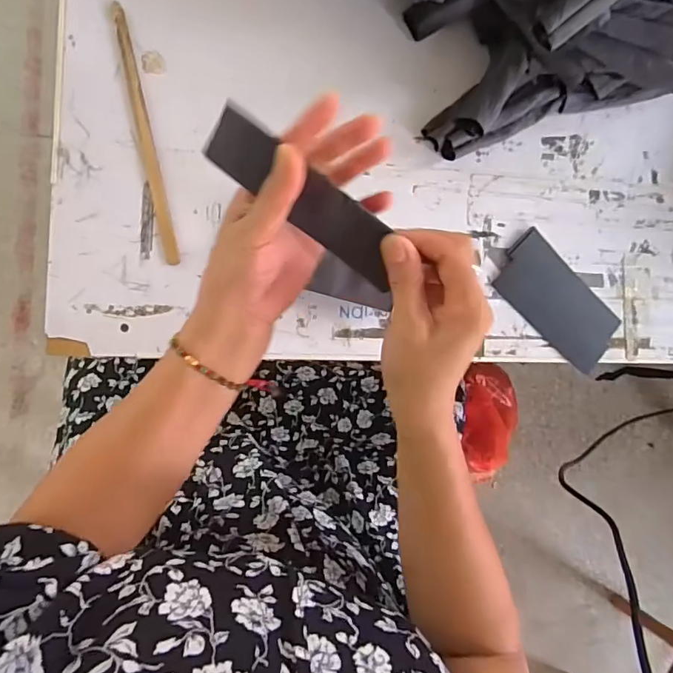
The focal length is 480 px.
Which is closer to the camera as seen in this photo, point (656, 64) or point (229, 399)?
point (229, 399)

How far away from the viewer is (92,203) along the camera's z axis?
470mm

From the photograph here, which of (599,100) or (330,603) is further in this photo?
(599,100)

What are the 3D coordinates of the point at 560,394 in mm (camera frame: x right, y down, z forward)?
(641, 165, 1377)

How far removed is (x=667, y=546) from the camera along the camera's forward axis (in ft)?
4.70

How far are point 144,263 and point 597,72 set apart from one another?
0.52 m

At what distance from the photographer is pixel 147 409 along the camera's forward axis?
0.32m

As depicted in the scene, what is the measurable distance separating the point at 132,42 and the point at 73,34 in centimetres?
5.7

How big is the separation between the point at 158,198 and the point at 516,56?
39.9 centimetres

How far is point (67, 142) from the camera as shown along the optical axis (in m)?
0.47

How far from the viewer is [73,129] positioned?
469mm

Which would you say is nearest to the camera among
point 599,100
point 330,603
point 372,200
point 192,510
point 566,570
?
point 330,603

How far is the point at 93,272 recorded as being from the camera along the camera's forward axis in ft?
1.53

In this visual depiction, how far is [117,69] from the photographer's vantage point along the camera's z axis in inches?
18.89

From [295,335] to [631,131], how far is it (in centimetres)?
46.9

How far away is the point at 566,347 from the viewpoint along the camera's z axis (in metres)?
0.55

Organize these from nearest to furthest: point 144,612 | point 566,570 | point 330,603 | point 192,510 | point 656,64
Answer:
point 144,612, point 330,603, point 192,510, point 656,64, point 566,570

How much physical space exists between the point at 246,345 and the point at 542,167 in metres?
0.42

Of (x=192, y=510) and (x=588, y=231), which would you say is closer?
(x=192, y=510)

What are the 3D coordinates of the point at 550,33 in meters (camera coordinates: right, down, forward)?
(0.192, -0.273, 0.429)

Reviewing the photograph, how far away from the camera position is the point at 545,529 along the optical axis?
1.38 m

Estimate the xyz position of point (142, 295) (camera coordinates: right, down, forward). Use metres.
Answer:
(-0.192, -0.040, 0.471)

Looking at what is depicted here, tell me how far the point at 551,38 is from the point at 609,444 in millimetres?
1277
